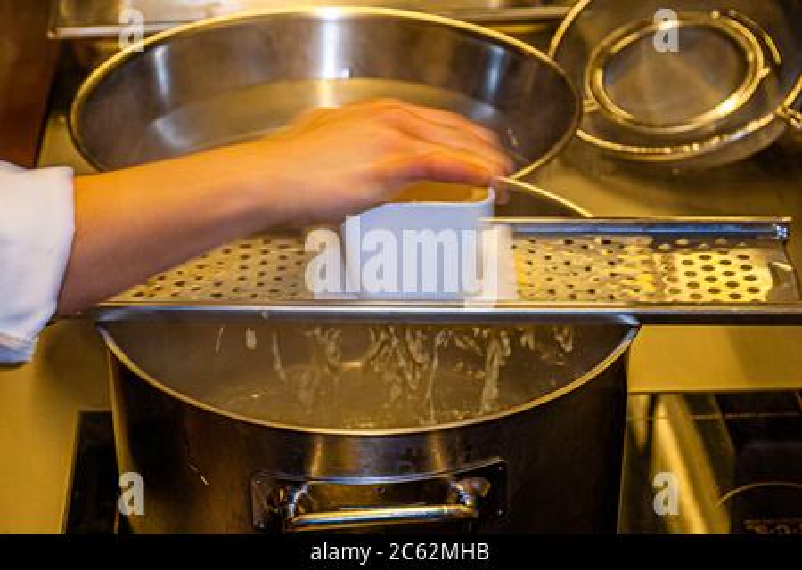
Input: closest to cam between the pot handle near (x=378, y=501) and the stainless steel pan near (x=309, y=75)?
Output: the pot handle
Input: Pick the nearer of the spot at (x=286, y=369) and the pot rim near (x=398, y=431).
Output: the pot rim near (x=398, y=431)
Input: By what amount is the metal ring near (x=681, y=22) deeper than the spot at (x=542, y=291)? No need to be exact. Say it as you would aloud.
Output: thirty-eight centimetres
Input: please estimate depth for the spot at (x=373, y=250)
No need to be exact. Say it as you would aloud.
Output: one hundred thirty-four centimetres
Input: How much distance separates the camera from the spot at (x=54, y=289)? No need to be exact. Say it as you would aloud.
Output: one hundred nineteen centimetres
